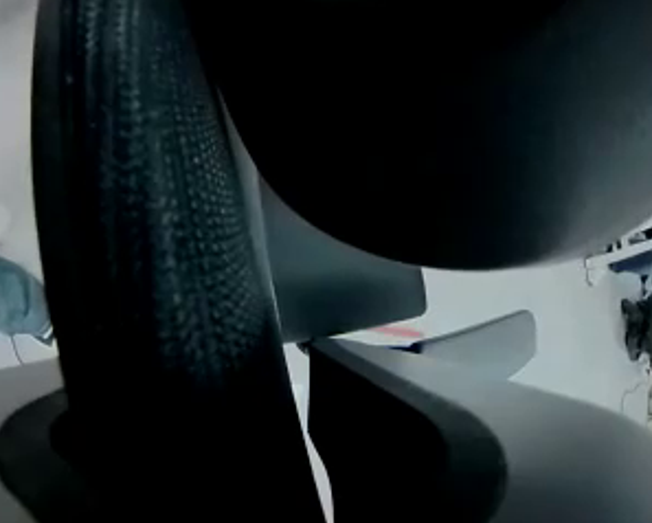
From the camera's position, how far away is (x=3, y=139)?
0.716m

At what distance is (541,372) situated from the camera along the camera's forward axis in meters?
1.709

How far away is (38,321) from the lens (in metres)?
0.709

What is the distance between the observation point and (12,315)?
0.640 metres
